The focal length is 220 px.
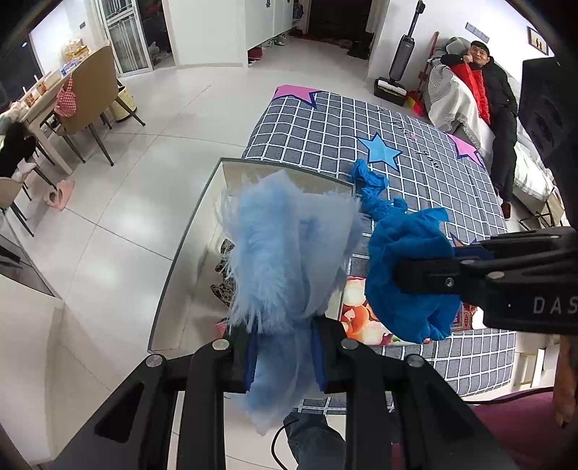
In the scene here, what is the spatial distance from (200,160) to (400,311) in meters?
1.290

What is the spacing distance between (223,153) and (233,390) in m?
1.302

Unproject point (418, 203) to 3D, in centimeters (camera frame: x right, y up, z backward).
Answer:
(29.8, 9.6, -41.7)

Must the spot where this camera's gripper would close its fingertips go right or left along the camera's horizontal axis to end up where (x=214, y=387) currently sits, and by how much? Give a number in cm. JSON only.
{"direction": "left", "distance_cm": 2.1}

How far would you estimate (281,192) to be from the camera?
95mm

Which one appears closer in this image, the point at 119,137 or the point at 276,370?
the point at 276,370

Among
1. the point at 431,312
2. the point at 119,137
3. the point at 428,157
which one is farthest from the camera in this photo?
the point at 119,137

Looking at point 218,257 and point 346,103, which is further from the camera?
point 346,103

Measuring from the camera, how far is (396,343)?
252mm

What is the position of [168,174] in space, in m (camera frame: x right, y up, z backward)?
(-0.664, 0.417, -1.106)

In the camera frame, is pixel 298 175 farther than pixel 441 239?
Yes

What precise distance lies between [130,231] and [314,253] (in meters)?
1.196

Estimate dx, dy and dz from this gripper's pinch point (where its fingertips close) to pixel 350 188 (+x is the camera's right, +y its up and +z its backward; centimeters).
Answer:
(9.7, 11.9, -17.1)

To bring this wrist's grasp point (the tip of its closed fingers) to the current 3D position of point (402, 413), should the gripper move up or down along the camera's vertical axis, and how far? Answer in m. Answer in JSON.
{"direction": "down", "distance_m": 0.017}

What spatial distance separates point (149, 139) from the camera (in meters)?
1.219

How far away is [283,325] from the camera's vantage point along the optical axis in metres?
0.090

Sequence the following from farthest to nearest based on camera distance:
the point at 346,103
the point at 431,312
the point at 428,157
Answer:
the point at 346,103
the point at 428,157
the point at 431,312

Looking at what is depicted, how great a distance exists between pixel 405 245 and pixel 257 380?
104 millimetres

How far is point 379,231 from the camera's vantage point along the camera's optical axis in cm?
12.0

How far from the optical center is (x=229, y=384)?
0.065m

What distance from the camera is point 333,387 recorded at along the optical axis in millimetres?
65

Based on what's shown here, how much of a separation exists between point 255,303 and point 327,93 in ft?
2.265

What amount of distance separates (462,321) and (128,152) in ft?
5.912

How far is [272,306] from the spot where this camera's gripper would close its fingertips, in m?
0.045

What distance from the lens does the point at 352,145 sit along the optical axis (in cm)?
46.1

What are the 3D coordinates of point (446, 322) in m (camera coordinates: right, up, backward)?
(0.109, -0.050, -0.112)

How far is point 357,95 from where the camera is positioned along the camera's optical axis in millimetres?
1560
